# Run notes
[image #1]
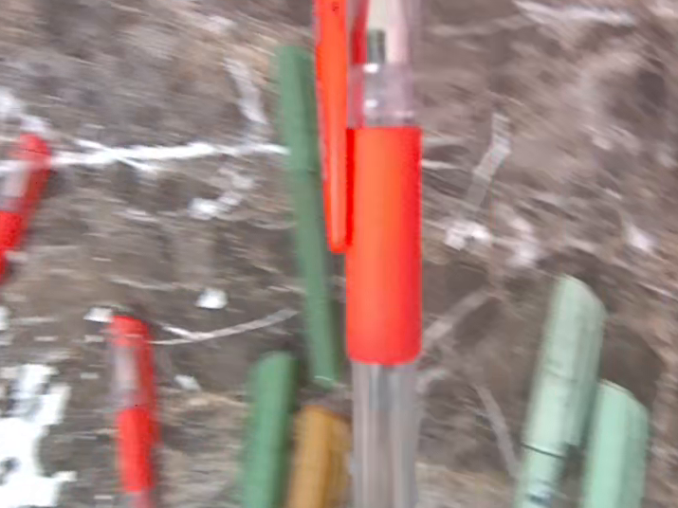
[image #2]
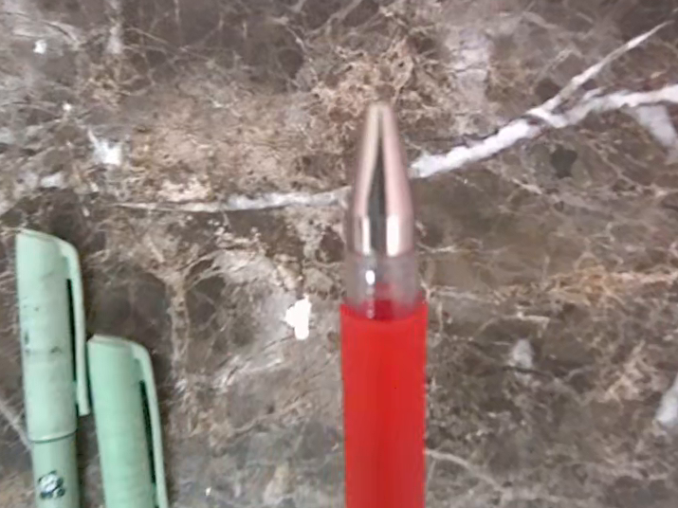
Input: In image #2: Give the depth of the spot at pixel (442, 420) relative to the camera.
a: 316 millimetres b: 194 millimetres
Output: b
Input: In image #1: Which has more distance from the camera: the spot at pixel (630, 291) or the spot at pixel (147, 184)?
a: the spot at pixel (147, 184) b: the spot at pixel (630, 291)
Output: a
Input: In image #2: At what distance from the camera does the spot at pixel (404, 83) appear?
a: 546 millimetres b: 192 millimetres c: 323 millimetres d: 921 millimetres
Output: b
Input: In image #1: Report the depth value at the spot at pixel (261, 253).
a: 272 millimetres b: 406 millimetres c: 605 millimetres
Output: a
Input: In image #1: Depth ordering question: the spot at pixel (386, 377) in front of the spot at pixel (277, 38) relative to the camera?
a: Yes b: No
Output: a
